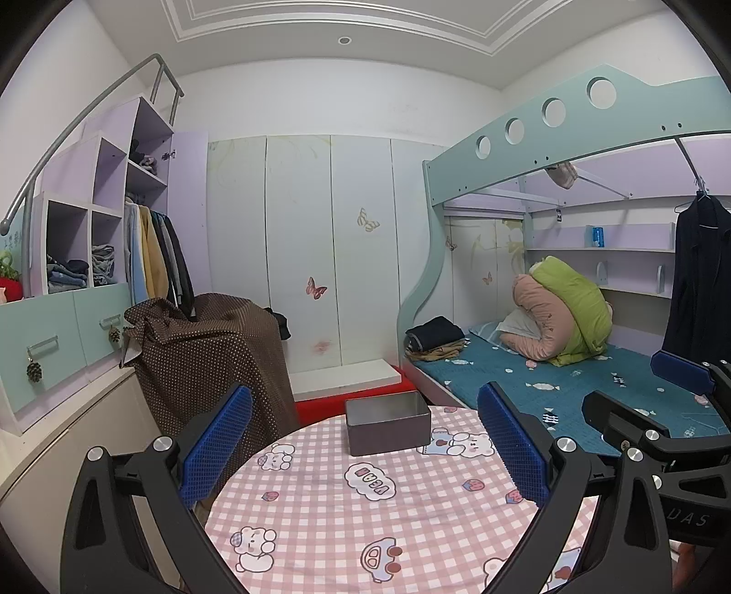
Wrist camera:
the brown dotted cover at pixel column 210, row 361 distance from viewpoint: 0.825 meters
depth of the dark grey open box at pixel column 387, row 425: 0.440 meters
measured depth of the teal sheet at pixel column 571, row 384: 1.052 meters
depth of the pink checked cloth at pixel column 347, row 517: 0.304 meters
